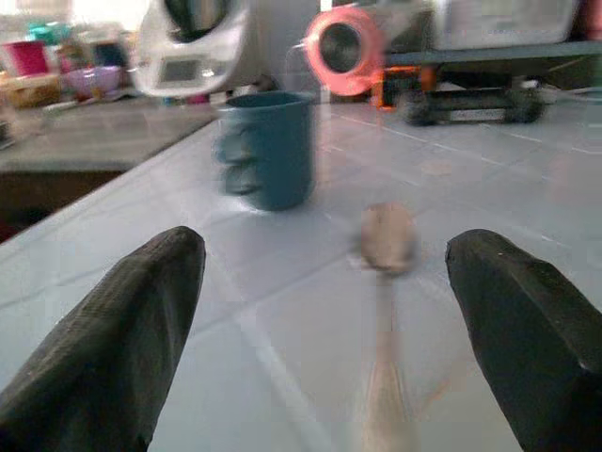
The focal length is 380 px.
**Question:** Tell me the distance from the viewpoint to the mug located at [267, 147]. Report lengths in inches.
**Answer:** Roughly 11.4 in from the viewpoint.

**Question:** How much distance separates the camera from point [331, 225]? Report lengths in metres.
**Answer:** I'd estimate 0.296 m.

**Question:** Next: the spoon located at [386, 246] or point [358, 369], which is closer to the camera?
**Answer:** The closer one is point [358, 369].

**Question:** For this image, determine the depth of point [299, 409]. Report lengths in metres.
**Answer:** Its depth is about 0.156 m.

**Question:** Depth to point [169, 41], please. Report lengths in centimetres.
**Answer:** It's about 90.0 cm away.

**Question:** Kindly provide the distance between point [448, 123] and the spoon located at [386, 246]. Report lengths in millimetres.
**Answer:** Around 359 mm.

